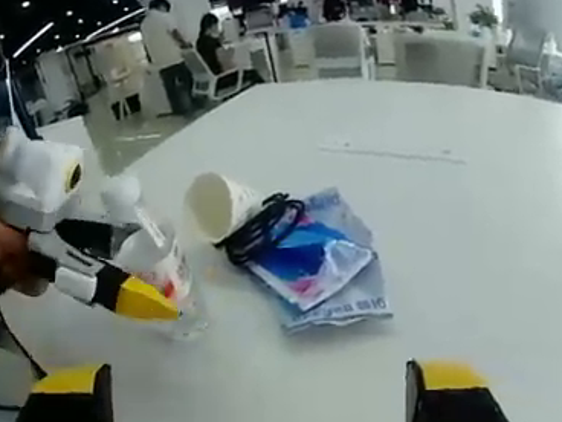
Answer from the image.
Q: Is the paper cup near x=222, y=204 skinnier than 6 in? (yes/no)
A: Yes
Q: To be centred horizontally in the shot, must the bottle near x=150, y=254 move to the right or to the left?
A: Right
